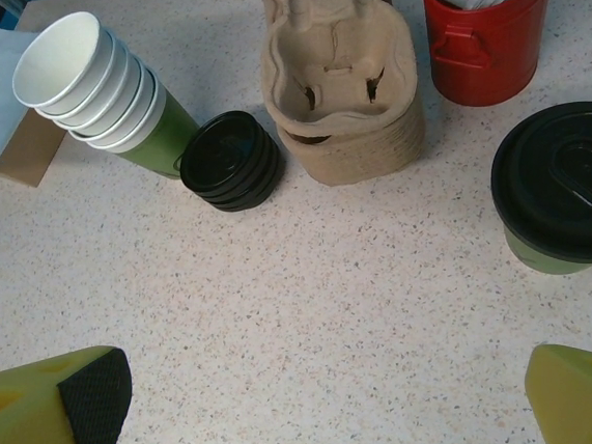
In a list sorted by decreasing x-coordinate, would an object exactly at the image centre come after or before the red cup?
after
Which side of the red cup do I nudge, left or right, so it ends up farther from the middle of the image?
left
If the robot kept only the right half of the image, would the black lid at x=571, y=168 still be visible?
yes
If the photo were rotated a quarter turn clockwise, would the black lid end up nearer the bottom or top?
bottom
